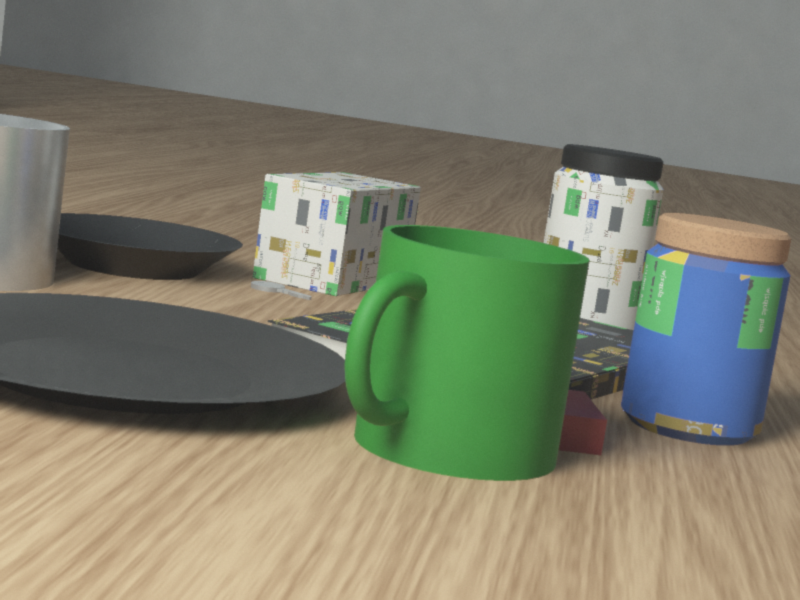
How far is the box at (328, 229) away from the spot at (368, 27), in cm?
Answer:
269.0
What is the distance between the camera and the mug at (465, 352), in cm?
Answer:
58.7
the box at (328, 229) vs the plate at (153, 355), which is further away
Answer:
box
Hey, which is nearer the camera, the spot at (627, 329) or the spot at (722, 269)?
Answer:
spot at (722, 269)
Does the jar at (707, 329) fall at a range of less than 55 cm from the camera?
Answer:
Nope.
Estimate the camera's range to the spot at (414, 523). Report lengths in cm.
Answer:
52.8
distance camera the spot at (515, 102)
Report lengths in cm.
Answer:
357.3
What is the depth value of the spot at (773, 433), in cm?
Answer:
76.1
